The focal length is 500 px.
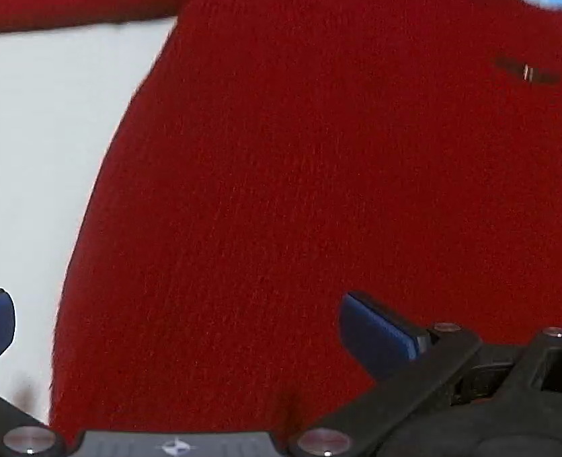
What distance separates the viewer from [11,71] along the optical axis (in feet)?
0.959

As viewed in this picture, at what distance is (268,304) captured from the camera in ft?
0.711

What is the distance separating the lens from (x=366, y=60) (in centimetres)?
34.3

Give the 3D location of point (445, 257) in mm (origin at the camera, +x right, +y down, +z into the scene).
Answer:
(90, 17, 262)

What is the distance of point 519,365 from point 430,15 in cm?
39.4

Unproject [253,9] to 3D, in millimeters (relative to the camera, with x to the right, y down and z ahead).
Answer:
(-16, -161, 346)

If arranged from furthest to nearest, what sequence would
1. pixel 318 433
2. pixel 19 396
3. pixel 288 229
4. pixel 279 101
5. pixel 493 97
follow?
pixel 493 97 > pixel 279 101 > pixel 288 229 > pixel 19 396 > pixel 318 433

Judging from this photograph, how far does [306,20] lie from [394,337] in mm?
300

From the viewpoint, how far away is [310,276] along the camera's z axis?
231mm

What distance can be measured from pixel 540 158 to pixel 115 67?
310 millimetres

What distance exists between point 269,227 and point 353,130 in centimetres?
9.6

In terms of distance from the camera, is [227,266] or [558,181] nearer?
[227,266]

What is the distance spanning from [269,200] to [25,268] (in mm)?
125

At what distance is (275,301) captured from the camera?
0.218m

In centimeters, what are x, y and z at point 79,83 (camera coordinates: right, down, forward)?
(-13.0, -9.4, 29.7)

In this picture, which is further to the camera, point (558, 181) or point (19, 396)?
point (558, 181)

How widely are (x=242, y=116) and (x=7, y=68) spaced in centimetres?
17.1

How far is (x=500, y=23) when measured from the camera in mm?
437

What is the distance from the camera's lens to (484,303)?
0.250m

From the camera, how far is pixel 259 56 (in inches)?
12.41

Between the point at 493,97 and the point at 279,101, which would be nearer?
the point at 279,101

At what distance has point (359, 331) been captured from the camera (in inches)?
5.15

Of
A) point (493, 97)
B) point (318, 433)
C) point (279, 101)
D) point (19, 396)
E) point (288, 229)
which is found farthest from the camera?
point (493, 97)
